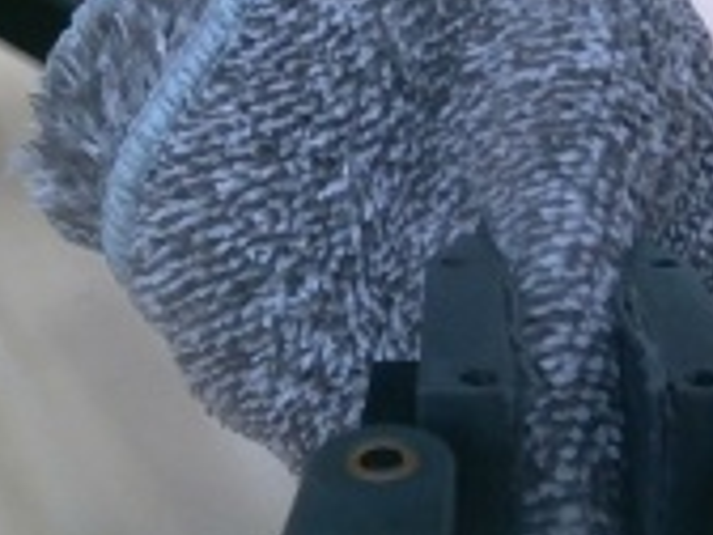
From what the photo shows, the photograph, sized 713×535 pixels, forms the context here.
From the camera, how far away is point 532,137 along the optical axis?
3.38 inches

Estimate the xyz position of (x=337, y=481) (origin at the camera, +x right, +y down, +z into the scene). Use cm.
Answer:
(-0.1, 1.4, 6.2)

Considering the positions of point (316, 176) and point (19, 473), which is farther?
point (19, 473)

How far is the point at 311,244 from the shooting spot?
90 millimetres

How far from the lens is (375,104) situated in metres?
0.089

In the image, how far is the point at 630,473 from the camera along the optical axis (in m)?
0.076

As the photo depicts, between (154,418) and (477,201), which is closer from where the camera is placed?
(477,201)

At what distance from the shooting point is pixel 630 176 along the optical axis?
8.6 centimetres

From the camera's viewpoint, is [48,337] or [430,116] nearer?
[430,116]

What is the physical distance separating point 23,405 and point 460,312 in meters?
0.151

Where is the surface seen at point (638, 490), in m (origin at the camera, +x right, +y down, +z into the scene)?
(0.023, 0.018, 0.073)

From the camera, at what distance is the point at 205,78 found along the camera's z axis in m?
0.088

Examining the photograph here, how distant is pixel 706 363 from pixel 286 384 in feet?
0.130

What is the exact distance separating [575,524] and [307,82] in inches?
1.84

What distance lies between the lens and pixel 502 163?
0.087 metres

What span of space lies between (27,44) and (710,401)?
18.3cm

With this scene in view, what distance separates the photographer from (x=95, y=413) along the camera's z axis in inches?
7.81

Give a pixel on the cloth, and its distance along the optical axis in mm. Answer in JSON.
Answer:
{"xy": [464, 70], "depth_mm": 89}
